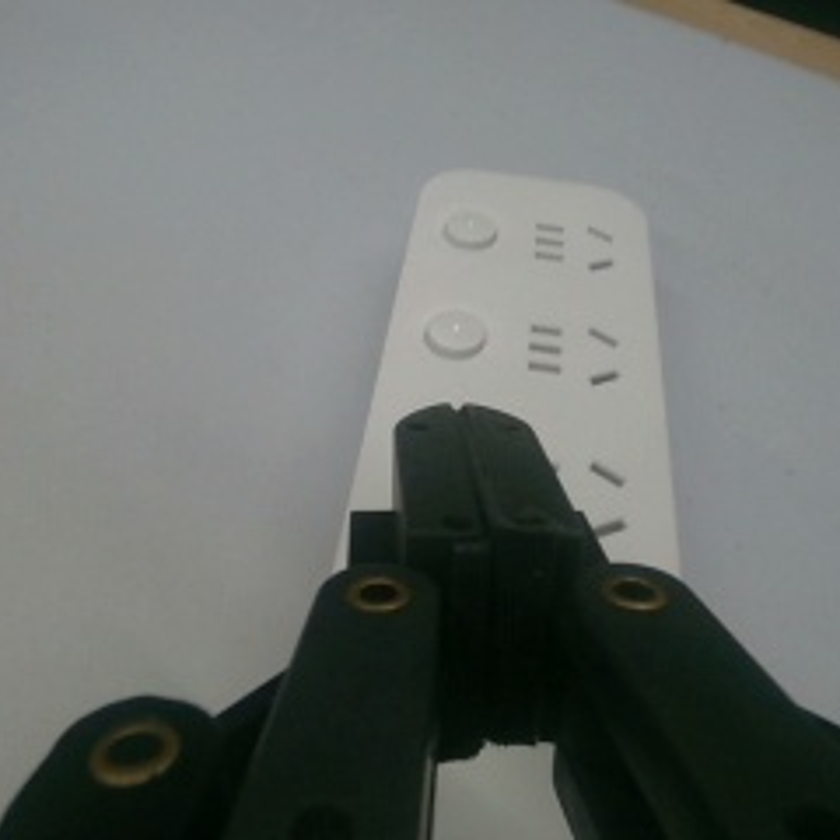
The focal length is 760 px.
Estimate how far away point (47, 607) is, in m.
0.173
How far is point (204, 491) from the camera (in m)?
0.195
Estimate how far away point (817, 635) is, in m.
0.177
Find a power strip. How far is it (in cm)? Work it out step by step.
Position in the image: (519, 337)
Edges: (389, 332), (661, 385)
Span in pixels = sqrt((661 - 389)^2 + (385 - 332)^2) = 277 px
Actual span: about 6.8 cm
Distance = focal length * actual span / span in pixels = 760 * 6.8 / 277 = 18.7 cm
